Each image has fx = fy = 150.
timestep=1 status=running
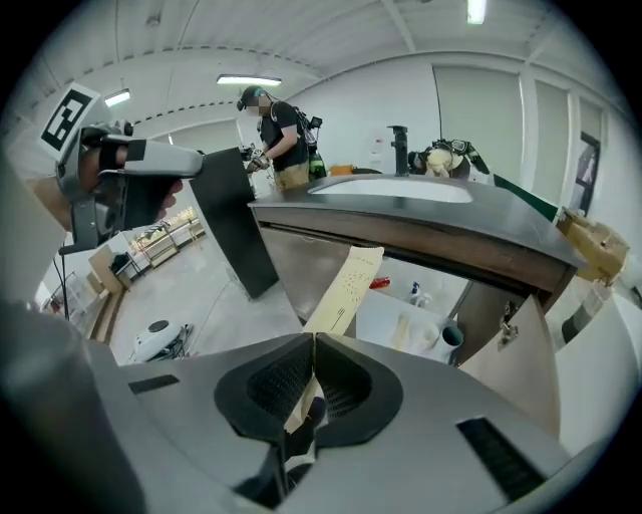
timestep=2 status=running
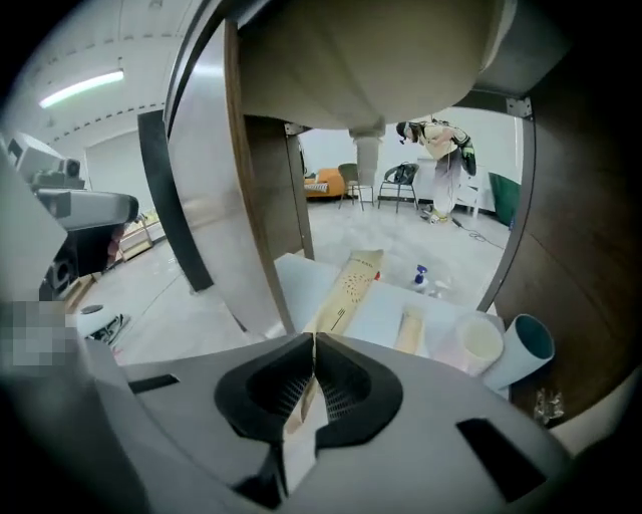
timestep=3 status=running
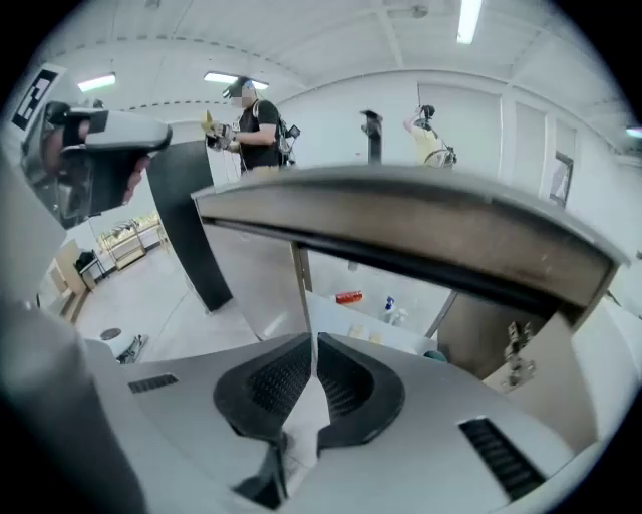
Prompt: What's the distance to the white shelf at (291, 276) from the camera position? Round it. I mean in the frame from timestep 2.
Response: Approximately 20 inches.

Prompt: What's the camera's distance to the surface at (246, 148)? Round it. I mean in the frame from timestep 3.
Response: I'd estimate 37 inches.

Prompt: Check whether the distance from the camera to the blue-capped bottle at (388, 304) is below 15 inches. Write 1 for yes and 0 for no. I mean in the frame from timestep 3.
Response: 0

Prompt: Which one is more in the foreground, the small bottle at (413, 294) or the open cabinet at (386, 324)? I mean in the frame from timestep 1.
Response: The nearer one is the open cabinet.

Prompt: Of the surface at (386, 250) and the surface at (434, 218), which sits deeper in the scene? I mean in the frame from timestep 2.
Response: It's the surface at (434, 218).

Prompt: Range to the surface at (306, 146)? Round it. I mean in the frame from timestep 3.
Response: 117 inches or so.

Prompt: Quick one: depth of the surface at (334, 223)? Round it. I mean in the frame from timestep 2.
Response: Close to 68 inches.

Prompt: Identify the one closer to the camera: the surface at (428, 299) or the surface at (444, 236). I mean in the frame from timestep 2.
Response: The nearer one is the surface at (428, 299).

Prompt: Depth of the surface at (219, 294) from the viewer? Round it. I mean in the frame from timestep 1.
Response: It's roughly 49 inches from the lens.

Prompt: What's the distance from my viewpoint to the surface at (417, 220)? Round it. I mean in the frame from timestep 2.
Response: Its depth is about 62 inches.

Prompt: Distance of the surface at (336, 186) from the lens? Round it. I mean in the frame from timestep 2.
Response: The depth is 105 inches.

